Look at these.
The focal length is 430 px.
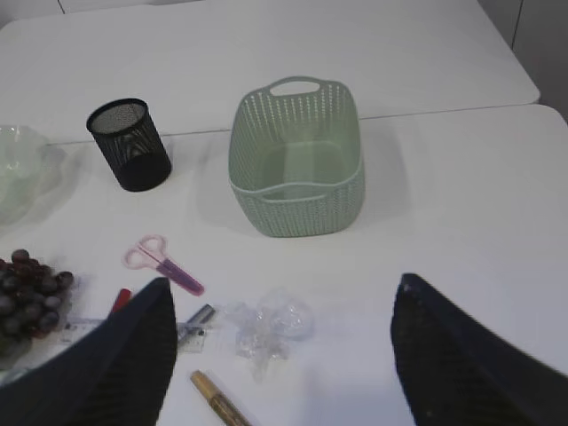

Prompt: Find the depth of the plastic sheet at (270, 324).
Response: Roughly 450 millimeters.

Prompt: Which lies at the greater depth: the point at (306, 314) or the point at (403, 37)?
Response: The point at (403, 37).

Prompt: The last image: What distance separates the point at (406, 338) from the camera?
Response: Roughly 108 millimeters.

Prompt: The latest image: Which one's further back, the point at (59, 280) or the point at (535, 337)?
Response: The point at (59, 280).

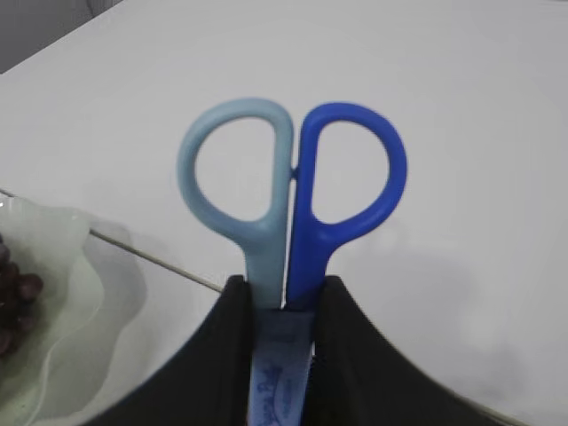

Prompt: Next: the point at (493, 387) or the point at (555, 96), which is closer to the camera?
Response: The point at (493, 387).

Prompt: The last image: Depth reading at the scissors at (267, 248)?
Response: Roughly 106 millimeters.

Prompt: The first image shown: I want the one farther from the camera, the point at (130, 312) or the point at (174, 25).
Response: The point at (174, 25).

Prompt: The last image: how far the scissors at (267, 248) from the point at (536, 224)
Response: Roughly 305 millimeters.

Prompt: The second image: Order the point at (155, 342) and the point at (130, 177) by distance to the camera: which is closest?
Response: The point at (155, 342).

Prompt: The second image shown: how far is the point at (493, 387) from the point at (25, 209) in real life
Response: Roughly 361 millimeters.

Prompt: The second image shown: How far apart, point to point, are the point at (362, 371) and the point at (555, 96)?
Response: Roughly 465 millimeters.

